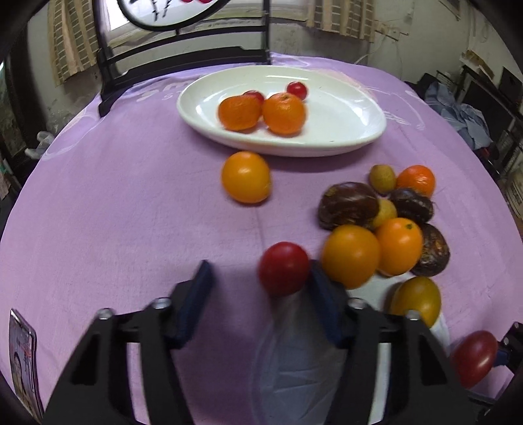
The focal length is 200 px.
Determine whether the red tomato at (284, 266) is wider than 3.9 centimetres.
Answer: No.
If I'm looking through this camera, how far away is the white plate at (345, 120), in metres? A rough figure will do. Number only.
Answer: 0.22
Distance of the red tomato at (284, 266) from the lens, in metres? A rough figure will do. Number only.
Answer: 0.10
